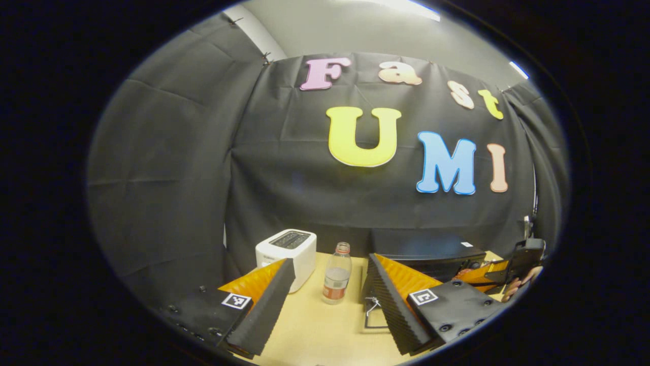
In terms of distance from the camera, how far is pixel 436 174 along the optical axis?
0.618 meters

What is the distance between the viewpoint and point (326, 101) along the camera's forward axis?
2.375 feet

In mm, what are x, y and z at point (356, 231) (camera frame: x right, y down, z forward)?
(134, 221, 685)

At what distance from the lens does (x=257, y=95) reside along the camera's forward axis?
77.9 cm

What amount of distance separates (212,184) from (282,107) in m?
0.580

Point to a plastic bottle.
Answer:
(336,274)

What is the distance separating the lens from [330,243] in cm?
71.0

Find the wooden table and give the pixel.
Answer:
(315, 335)

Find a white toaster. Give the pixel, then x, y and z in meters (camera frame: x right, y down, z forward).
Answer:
[287,254], at (-0.097, 0.195, 0.373)

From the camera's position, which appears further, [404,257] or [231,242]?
[231,242]

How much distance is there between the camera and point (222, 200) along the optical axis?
2.185 feet

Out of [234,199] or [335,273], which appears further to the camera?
[234,199]

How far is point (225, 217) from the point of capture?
759mm

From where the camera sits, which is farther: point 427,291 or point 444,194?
point 444,194

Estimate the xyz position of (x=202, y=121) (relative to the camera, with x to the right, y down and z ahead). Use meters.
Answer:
(-0.559, -0.337, 0.518)

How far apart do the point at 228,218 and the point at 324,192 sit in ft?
1.819

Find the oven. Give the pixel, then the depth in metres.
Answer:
(426, 251), 0.326 metres

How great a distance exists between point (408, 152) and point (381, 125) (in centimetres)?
18.5

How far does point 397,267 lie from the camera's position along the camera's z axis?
0.107 metres

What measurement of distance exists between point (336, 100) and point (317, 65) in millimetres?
410

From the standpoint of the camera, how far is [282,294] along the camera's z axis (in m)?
0.095
